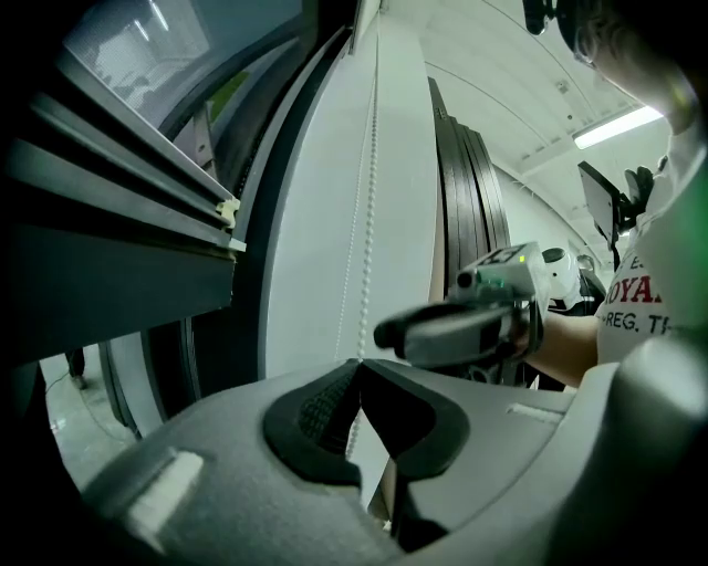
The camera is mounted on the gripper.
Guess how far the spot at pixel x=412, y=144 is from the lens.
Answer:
Approx. 24.9 centimetres.
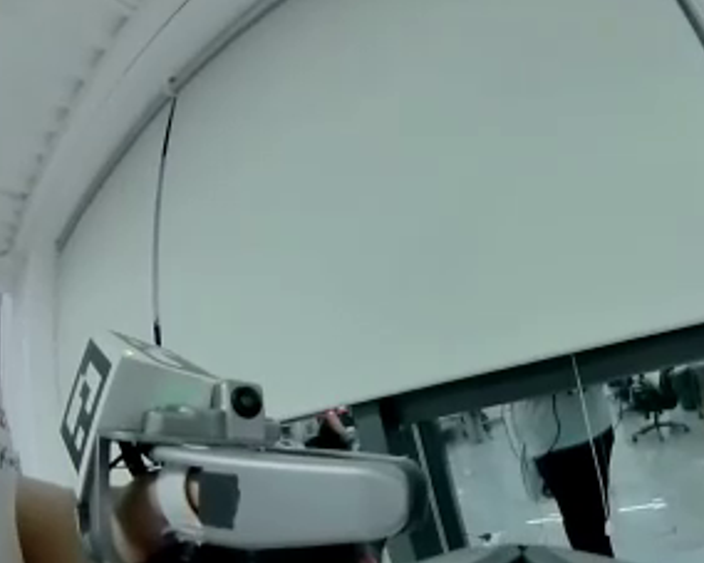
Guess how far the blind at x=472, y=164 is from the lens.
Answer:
Approx. 71.7 centimetres.
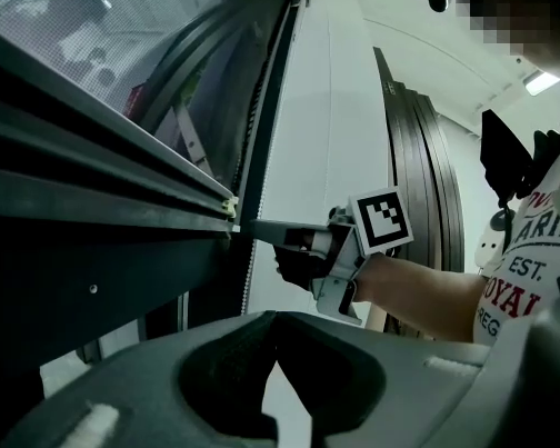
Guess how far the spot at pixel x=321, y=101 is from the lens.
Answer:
Approx. 32.7 centimetres.
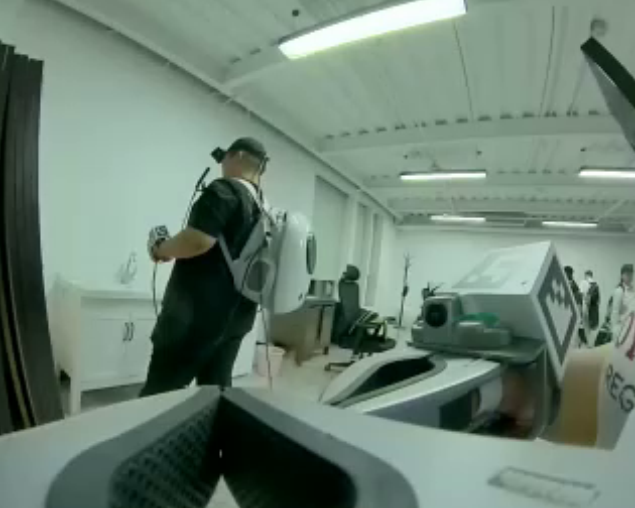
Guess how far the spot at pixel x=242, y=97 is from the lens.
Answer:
Approx. 284.1 centimetres.
